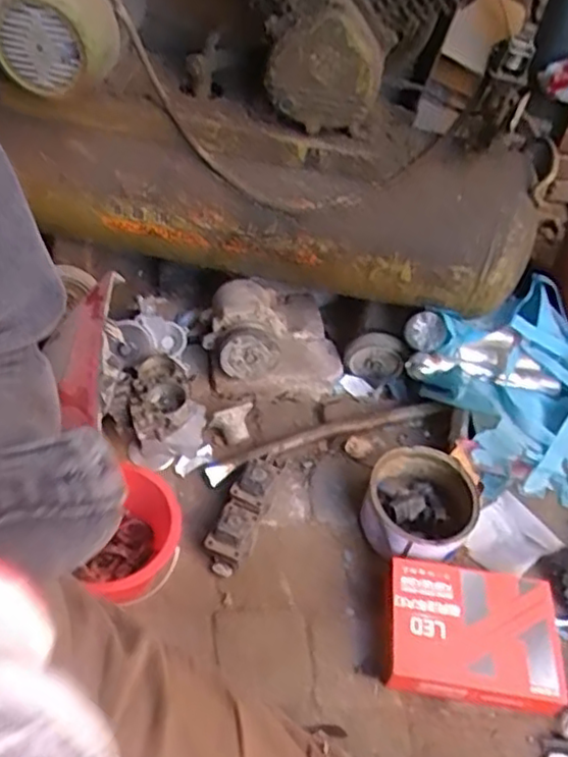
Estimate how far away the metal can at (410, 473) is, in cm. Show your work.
Endpoints: (361, 503), (480, 503)
Physical size ≈ 17.1 cm
Size in the image = 480 − 361 = 119 px
Focal length ≈ 680 px
Depth = focal length × physical size ÷ size in the image = 680 × 17.1 ÷ 119 = 97.7 cm
